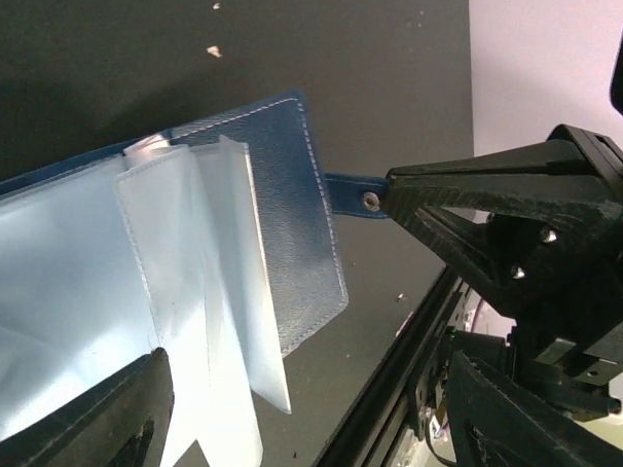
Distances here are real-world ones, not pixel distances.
dist the point at column 426, row 206 to the point at column 391, row 301?
=> Approximately 17.0 centimetres.
quick check: the point at column 391, row 301 or the point at column 313, row 153 closer to cam?
=> The point at column 313, row 153.
From the camera's point of view, is the point at column 34, row 369 or the point at column 591, row 401 farther away?
=> The point at column 591, row 401.
What's the range from the camera to the point at column 400, row 13?
=> Approximately 32.8 centimetres.
The point at column 426, row 206 and the point at column 121, row 447: which of them is farther from the lens?
=> The point at column 426, row 206.
What distance is there between the point at column 313, row 153 and the point at column 400, row 13?
=> Approximately 22.8 centimetres.
